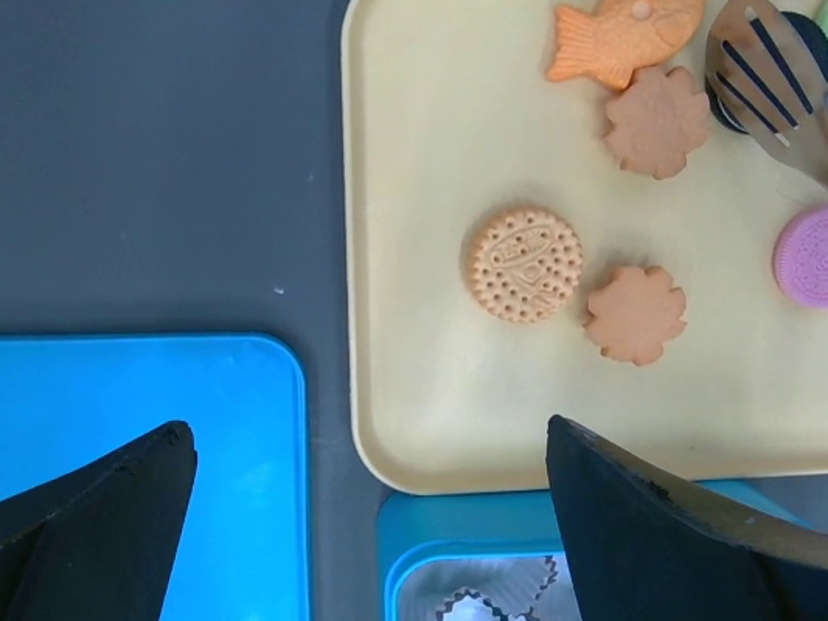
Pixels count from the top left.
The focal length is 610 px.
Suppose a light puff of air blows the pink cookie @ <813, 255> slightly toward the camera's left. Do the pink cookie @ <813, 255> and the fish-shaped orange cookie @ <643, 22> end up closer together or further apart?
closer together
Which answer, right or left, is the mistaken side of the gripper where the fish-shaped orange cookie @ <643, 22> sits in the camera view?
left
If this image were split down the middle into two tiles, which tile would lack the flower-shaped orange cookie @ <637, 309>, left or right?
left
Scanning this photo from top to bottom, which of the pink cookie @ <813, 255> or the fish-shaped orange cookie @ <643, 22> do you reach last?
the pink cookie
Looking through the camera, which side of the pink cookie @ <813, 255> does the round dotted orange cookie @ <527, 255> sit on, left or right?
left
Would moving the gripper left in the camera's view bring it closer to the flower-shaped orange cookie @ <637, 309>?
no
